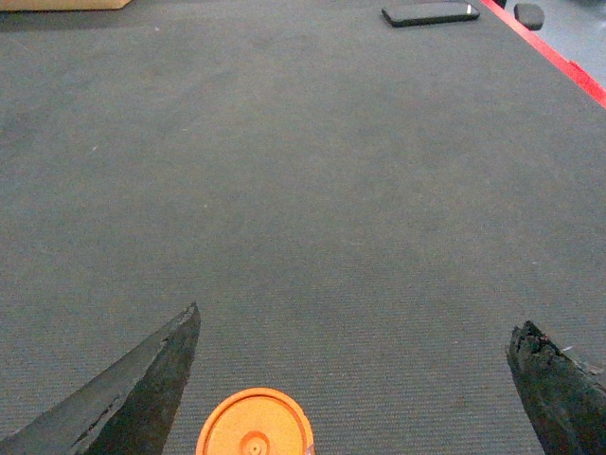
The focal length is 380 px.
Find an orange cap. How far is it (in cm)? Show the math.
Position in the image: (258, 421)
Edges: (206, 421), (308, 421)
Apparent size = 308 - 206 = 102 px
Physical size: about 4.1 cm
Depth = focal length * physical size / apparent size = 380 * 4.1 / 102 = 15.3 cm
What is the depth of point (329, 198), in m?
0.367
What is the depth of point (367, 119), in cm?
47.3
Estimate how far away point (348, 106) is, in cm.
49.9
